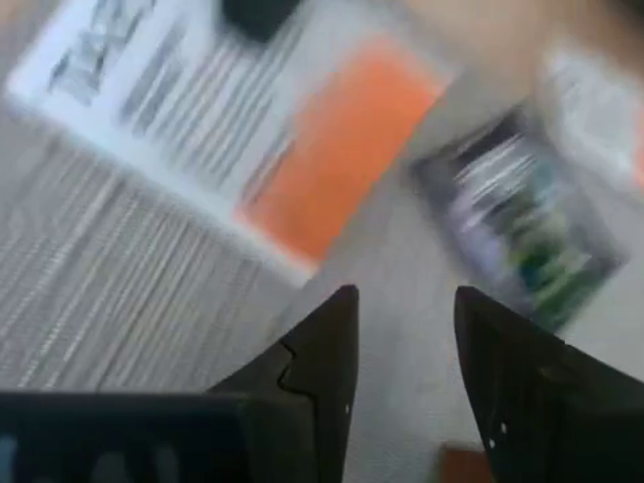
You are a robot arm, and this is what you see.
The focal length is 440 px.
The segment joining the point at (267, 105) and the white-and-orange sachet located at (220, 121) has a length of 15mm.
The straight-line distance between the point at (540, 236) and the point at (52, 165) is 151mm.
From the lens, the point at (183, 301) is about 105mm away.
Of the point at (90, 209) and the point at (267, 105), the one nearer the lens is the point at (90, 209).
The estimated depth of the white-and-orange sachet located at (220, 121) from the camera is 121mm.
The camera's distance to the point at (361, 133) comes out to 138mm.
